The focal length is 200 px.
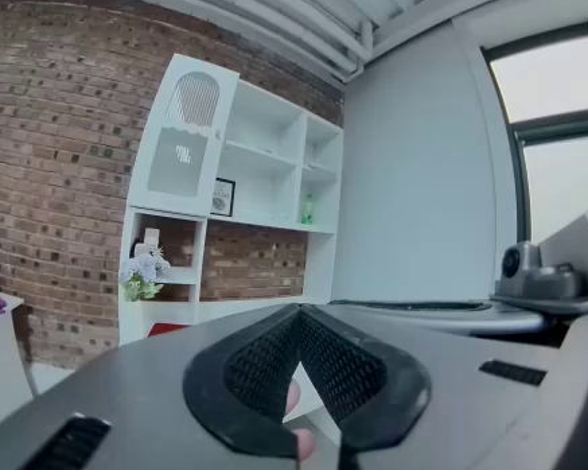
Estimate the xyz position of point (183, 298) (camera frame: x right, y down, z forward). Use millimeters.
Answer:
(-543, 325, 936)

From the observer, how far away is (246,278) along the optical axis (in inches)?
45.63

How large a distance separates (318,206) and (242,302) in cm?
71.2

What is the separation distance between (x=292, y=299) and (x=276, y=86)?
1.439 metres

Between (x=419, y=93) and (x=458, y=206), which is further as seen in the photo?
(x=419, y=93)

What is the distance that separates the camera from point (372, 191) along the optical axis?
1.320 metres

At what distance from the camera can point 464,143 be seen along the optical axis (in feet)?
2.800

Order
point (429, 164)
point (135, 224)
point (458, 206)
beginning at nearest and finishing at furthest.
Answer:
point (135, 224), point (458, 206), point (429, 164)

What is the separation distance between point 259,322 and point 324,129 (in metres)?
1.207

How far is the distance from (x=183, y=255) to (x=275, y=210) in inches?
20.80

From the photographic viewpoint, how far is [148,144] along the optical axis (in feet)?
1.894

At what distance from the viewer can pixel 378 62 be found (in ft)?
4.075

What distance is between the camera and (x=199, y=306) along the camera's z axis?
95.7 centimetres

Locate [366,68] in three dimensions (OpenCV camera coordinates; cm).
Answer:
(63.4, -141.2, 133.6)

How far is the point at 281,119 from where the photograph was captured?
3.381 ft

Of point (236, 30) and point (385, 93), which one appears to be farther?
point (385, 93)

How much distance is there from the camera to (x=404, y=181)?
1143 mm

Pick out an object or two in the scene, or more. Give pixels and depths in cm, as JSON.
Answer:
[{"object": "green bottle", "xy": [308, 212], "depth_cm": 124.1}, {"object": "cabinet door", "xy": [189, 142], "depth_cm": 65.6}]
